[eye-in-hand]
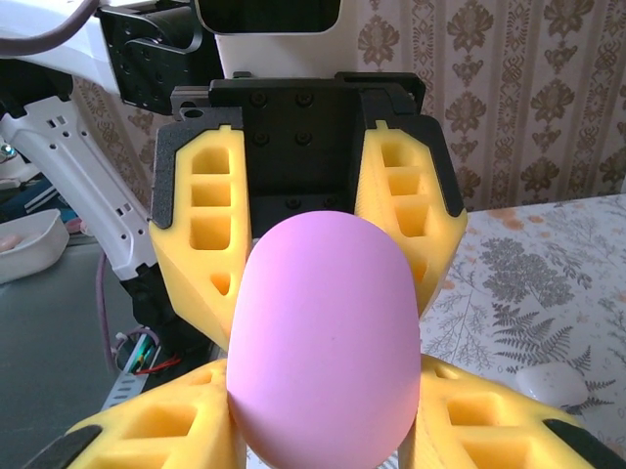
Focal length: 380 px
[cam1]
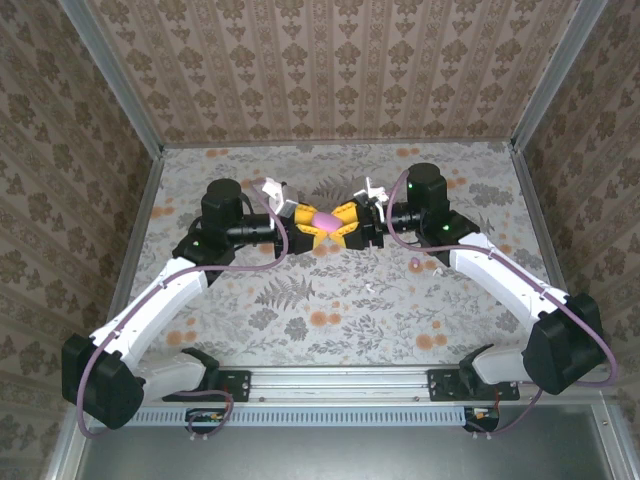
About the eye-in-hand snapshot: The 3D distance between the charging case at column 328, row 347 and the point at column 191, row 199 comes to 0.06 m.
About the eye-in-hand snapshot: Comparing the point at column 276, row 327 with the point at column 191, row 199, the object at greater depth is the point at column 191, row 199.
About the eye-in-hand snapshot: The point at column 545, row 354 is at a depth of 0.42 m.
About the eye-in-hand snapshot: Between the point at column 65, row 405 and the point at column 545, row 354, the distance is 0.58 m.
